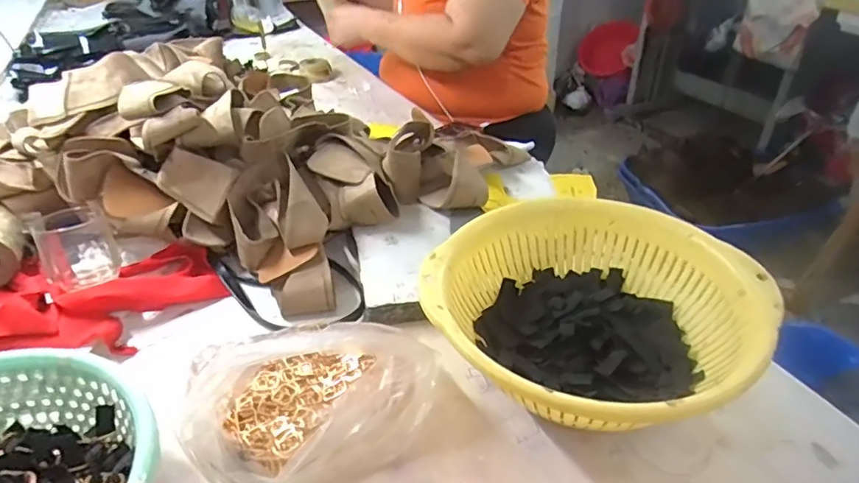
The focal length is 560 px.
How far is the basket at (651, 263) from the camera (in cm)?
52.9
